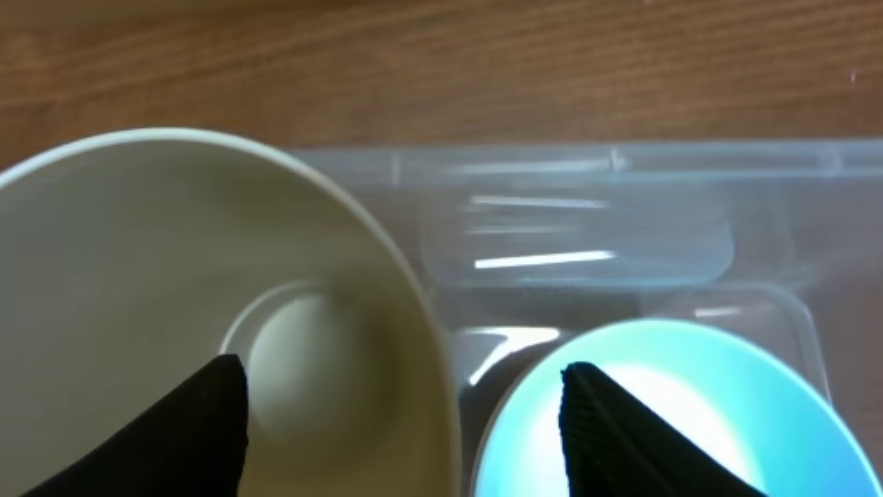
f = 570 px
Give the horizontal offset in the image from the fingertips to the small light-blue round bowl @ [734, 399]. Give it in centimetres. 11.1cm right
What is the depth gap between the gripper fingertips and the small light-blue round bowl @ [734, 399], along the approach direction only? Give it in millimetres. 70mm
